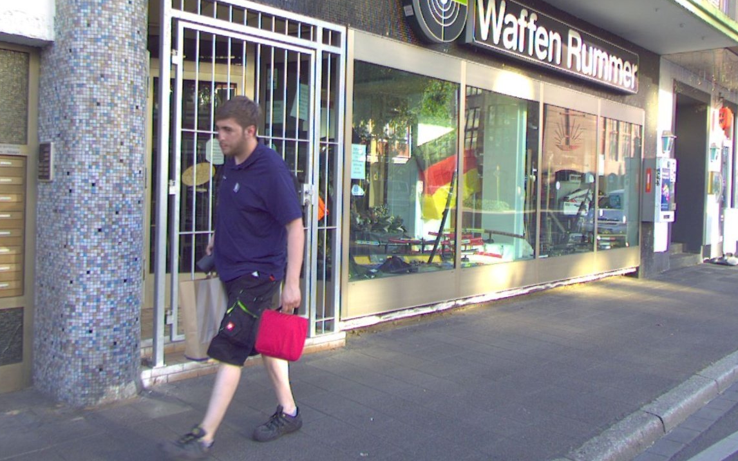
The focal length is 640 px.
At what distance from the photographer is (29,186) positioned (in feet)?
13.4

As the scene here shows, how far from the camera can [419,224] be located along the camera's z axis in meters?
7.85

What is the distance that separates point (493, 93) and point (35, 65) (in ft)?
19.1

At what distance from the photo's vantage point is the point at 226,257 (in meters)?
3.41

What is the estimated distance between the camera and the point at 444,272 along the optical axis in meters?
6.73

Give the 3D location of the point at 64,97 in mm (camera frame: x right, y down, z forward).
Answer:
(-1926, -808, 3848)

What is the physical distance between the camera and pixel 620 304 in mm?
8204

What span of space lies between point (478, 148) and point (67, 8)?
20.0 ft

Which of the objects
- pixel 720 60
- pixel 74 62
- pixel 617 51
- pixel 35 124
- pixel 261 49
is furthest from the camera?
pixel 720 60

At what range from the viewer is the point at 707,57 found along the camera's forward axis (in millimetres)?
11744

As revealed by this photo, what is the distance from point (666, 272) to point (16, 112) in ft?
34.6

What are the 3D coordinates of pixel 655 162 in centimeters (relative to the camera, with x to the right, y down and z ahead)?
(462, -108, 1078)

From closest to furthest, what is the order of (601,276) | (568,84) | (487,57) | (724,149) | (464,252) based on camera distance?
(487,57)
(464,252)
(568,84)
(601,276)
(724,149)

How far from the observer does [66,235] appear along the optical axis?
3820 mm

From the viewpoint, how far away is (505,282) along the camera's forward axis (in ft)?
24.9

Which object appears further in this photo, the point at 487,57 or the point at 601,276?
the point at 601,276

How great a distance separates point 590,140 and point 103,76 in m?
9.40

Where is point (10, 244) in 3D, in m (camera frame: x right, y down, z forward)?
(-2.35, 0.09, 4.01)

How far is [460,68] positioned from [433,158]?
148 cm

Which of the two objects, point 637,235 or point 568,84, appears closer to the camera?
point 568,84

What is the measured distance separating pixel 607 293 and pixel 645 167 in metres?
2.96

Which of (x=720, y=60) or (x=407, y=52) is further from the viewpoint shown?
(x=720, y=60)

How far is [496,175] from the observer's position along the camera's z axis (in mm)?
8462
